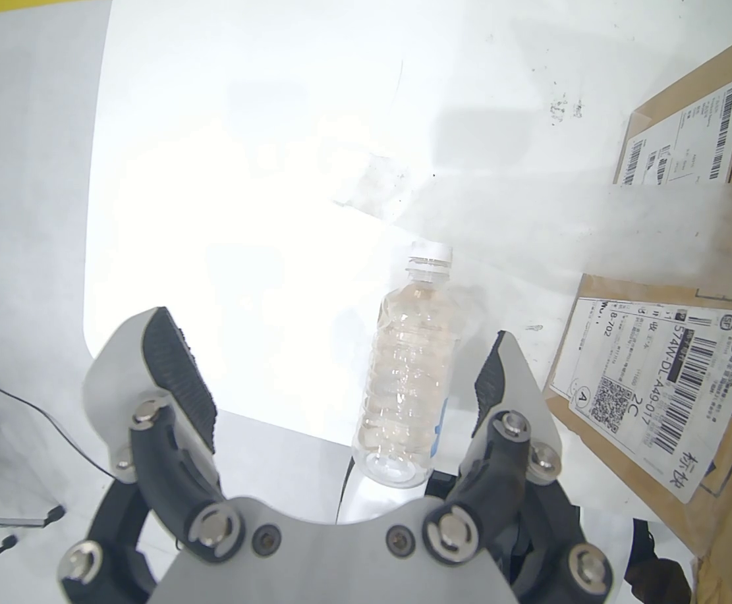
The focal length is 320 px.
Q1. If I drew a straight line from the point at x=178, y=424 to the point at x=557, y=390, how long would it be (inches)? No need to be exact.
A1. 10 in

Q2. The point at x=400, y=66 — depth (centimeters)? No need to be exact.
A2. 25 cm

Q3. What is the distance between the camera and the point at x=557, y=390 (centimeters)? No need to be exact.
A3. 25 cm

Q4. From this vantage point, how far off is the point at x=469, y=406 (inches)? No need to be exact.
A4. 11 in

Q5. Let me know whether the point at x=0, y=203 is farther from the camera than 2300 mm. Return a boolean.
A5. false

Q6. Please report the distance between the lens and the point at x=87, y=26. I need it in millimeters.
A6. 857 mm

